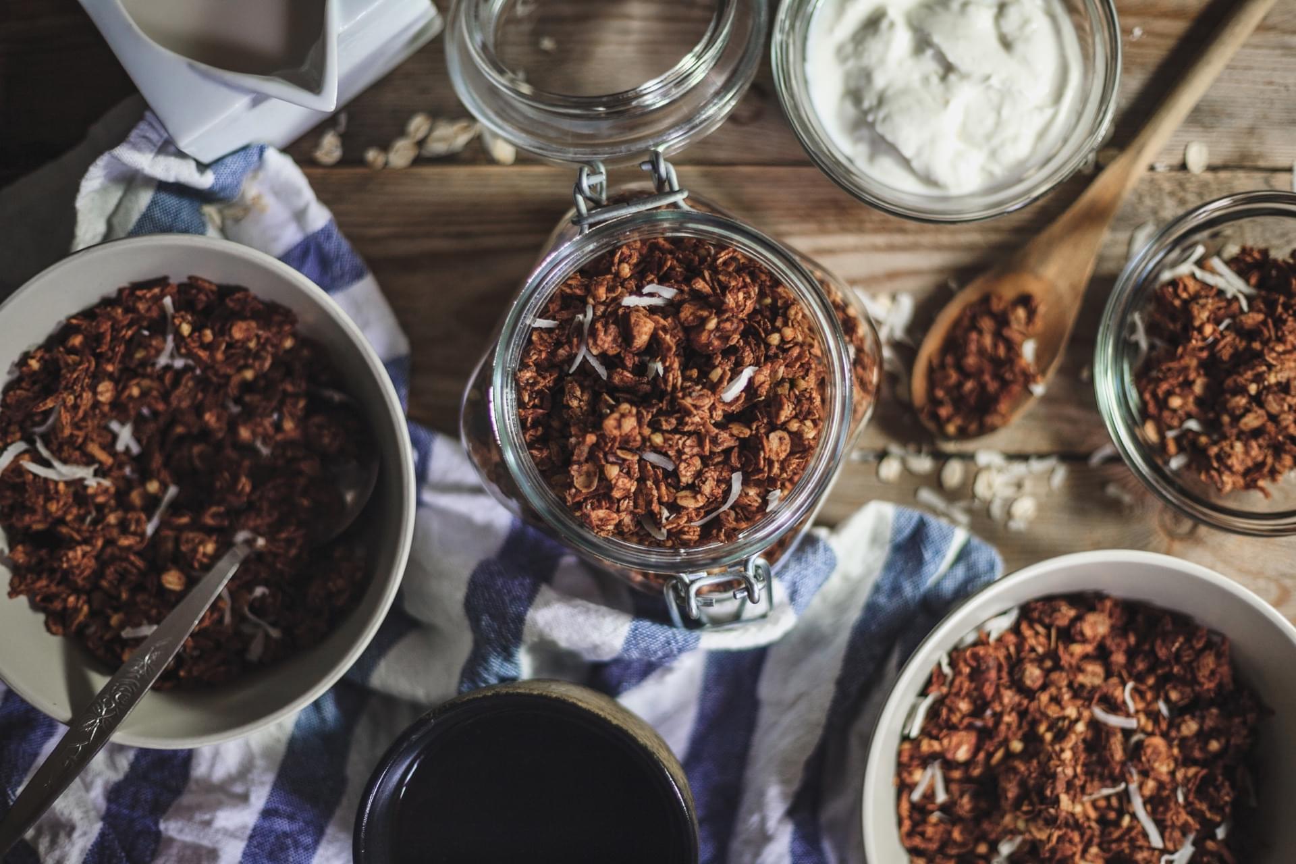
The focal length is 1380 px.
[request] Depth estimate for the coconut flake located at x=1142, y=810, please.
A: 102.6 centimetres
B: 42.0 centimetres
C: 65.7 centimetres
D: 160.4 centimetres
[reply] B: 42.0 centimetres
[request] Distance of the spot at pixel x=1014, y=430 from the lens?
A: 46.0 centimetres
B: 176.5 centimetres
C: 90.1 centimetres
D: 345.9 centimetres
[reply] A: 46.0 centimetres
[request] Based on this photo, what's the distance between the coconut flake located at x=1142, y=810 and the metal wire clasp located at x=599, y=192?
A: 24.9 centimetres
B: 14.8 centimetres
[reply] A: 24.9 centimetres
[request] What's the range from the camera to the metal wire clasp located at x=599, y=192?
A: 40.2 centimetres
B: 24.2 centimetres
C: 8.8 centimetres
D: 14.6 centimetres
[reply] A: 40.2 centimetres
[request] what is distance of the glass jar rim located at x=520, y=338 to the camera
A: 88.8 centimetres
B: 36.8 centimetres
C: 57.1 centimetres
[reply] B: 36.8 centimetres
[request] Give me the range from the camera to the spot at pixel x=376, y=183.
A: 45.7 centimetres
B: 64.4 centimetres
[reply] A: 45.7 centimetres
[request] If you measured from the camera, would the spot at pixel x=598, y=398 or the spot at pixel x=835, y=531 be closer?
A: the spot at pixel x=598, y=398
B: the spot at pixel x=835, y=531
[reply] A: the spot at pixel x=598, y=398
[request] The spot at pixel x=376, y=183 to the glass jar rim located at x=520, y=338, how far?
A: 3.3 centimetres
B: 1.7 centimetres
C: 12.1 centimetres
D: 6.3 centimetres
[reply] C: 12.1 centimetres
